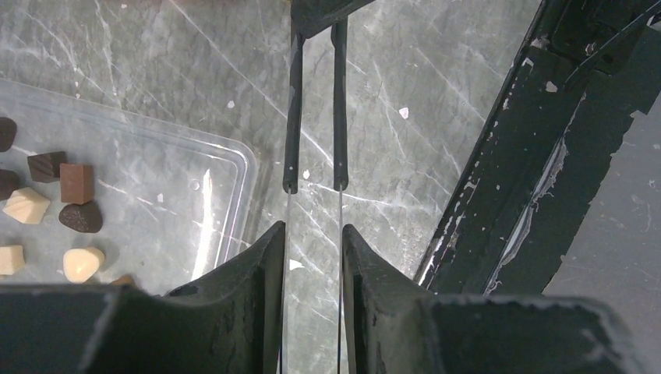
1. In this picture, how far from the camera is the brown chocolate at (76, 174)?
Around 30.0cm
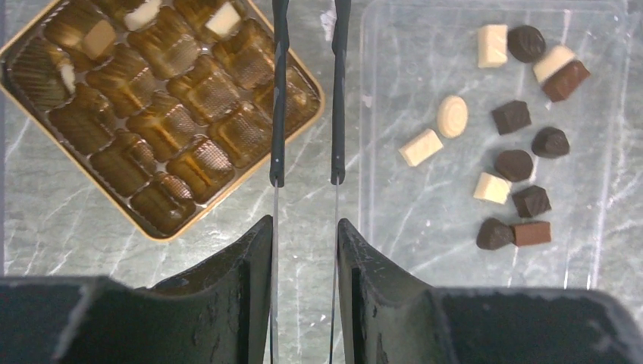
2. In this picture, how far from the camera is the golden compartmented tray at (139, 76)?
Around 27.9cm
